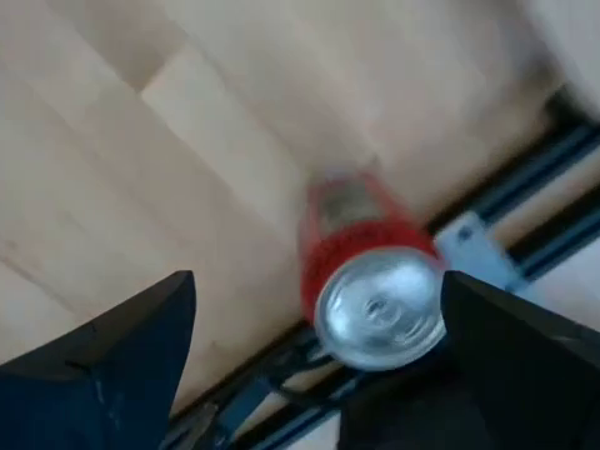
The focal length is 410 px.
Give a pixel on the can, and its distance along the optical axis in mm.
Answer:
(373,278), 158 mm

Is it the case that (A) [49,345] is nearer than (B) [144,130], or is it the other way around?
(A) [49,345]

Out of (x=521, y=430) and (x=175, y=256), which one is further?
(x=175, y=256)

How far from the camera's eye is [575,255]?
10.73 inches

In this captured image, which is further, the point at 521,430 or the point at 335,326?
the point at 335,326

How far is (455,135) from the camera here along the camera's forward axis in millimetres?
258

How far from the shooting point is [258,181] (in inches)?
10.42

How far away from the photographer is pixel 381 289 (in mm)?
161

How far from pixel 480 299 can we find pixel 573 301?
0.249 metres

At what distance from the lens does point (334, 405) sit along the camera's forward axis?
0.298 meters

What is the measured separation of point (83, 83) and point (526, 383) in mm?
265

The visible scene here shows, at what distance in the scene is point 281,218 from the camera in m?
0.274

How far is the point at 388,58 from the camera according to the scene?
0.241 metres

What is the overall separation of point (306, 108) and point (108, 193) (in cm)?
14.1

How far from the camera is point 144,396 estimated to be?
0.239 ft

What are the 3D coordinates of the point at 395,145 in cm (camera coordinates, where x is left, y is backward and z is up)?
(-6.0, -25.9, 5.0)

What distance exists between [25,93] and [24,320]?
16.7 centimetres

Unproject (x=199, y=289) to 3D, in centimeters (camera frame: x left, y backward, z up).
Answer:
(7.3, -29.0, -4.6)
